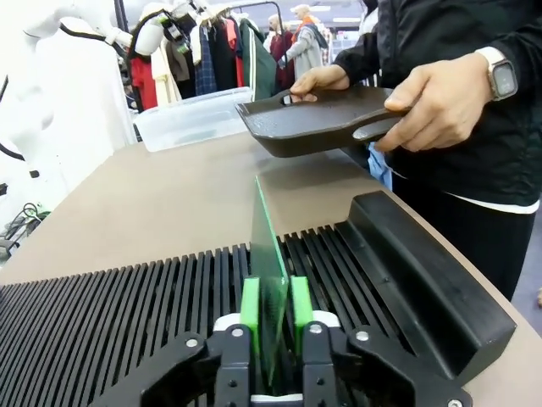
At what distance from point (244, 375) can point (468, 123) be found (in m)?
0.308

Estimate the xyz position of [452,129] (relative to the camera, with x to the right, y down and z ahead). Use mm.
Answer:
(180, -80, 259)

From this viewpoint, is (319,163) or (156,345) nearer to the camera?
(156,345)

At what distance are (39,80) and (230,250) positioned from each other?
93.6 cm

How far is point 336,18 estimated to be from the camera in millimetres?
6788

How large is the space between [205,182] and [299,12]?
3.097 meters

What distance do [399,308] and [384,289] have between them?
0.065ft

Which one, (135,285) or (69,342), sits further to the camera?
(135,285)

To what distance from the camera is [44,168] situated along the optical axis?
0.784 meters

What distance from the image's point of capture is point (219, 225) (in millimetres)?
349

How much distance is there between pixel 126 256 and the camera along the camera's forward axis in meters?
0.316

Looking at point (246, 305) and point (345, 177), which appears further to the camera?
point (345, 177)

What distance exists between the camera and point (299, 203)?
14.45 inches

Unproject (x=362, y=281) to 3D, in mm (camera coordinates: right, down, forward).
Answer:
(65, 50, 207)

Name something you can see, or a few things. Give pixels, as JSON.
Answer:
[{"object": "upright PCB", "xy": [269, 255]}]

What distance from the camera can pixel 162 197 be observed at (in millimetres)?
464

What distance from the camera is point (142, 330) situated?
7.44 inches

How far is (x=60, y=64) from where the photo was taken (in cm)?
148.0
